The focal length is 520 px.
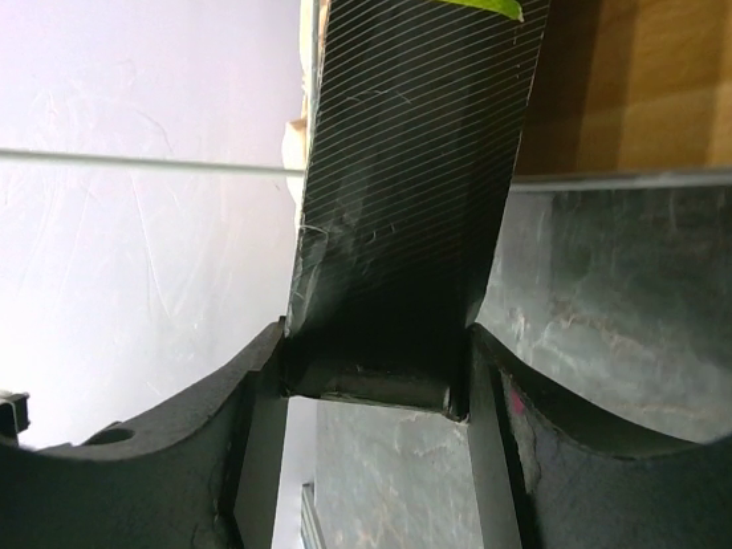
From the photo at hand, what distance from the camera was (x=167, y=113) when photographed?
24.87 inches

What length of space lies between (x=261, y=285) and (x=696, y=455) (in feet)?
2.238

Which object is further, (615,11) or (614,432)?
(615,11)

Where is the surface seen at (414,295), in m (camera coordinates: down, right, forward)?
(0.005, 0.012, 0.127)

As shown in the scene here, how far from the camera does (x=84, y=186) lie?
627 mm

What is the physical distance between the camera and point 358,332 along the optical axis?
129 millimetres

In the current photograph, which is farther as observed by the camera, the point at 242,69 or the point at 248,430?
the point at 242,69

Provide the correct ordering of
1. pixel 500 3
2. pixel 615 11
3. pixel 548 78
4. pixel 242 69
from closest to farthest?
pixel 500 3, pixel 615 11, pixel 548 78, pixel 242 69

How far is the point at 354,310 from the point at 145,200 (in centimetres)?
59.2

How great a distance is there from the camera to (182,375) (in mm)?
699

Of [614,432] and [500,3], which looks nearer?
[614,432]

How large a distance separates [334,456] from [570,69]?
496 mm

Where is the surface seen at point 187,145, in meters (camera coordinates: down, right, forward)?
(-0.160, -0.220, 0.644)

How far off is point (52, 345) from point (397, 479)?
50.2cm

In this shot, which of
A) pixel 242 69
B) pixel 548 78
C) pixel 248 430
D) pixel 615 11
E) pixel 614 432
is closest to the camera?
pixel 614 432

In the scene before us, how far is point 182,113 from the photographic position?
635 mm

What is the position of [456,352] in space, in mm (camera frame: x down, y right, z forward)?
(19, 23, 129)

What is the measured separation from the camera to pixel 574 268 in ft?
0.595

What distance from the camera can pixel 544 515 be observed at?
6.9 cm

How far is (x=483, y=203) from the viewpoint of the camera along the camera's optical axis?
123 millimetres

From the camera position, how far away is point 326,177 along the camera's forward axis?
12.4 cm

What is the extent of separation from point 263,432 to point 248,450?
1.0cm

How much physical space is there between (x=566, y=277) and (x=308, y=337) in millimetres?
104
